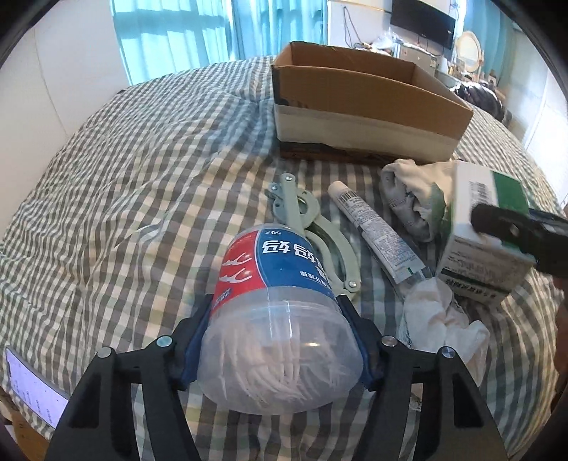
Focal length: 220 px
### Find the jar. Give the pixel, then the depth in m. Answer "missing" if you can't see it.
280,305, 0.075 m

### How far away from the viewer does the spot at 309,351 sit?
Around 0.066 m

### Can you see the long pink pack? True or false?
False

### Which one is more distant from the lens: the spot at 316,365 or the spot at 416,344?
The spot at 416,344

